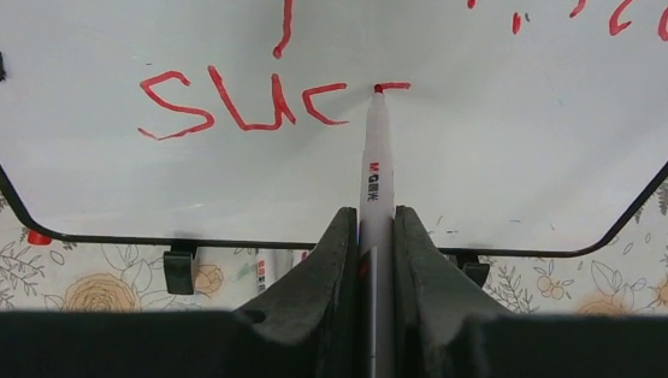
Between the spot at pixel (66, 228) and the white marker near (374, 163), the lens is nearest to the white marker near (374, 163).
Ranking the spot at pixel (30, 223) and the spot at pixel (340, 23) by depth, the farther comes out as the spot at pixel (30, 223).
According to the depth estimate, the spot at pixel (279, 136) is 21 cm from the camera.
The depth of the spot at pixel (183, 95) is 20 cm.
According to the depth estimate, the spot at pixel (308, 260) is 10 cm from the camera.
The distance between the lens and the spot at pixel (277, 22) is 17 cm.
